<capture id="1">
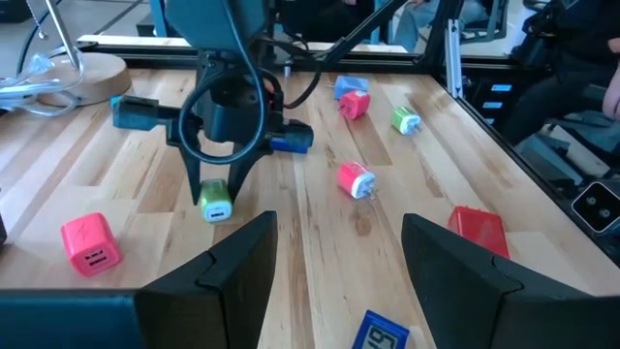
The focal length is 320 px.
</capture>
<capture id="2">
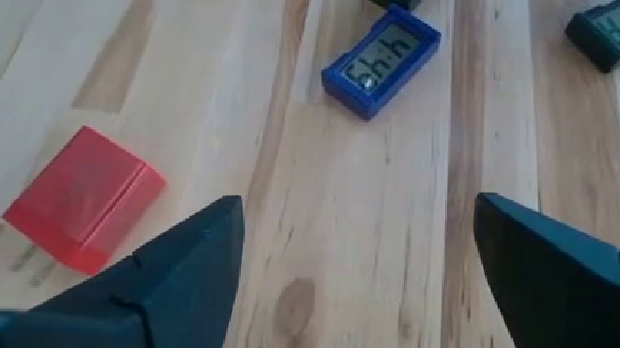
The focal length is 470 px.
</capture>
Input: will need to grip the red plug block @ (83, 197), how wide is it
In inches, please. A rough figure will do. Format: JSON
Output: {"value_in": 2}
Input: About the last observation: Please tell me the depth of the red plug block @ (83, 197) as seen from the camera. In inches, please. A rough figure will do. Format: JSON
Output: {"value_in": 8}
